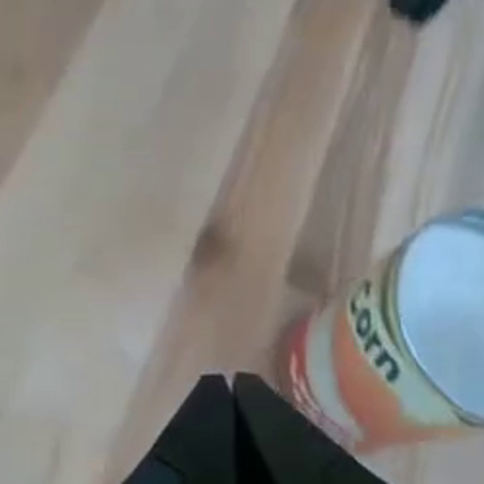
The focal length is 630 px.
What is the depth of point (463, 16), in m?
0.377
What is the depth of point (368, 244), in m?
0.311
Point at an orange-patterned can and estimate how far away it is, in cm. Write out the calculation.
Position in the image: (452, 349)
Edge pixels: (419, 230), (452, 434)
Apparent span = sqrt((452 - 419)^2 + (434 - 230)^2) = 207 px
Real span ≈ 6.4 cm
Distance from the camera = focal length * real span / apparent span = 630 * 6.4 / 207 = 19.5 cm
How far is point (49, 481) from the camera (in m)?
0.243
